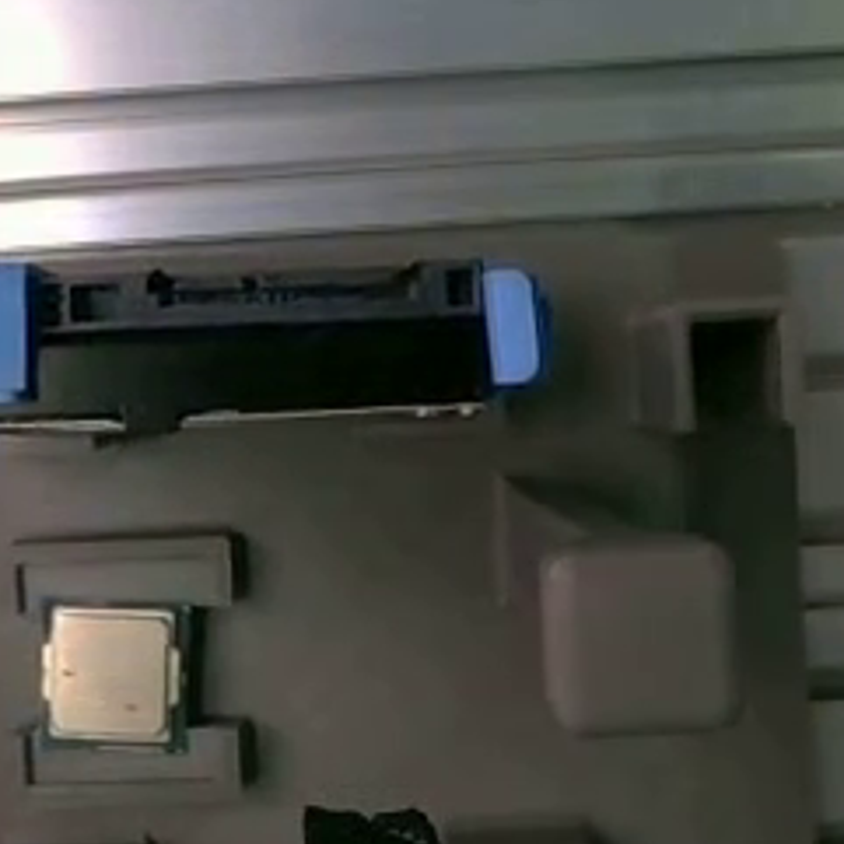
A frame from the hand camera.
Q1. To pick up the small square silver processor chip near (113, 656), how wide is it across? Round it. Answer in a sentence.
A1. A gripper closing on the small square silver processor chip near (113, 656) needs an opening of about 3 centimetres.

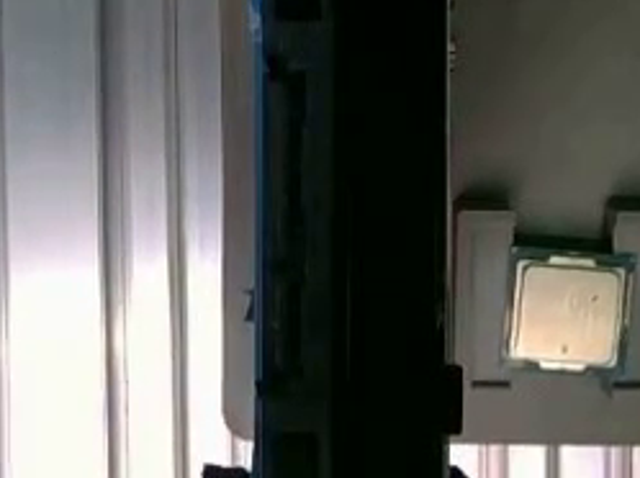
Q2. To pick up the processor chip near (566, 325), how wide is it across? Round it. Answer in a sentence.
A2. A gripper closing on the processor chip near (566, 325) needs an opening of about 3 centimetres.

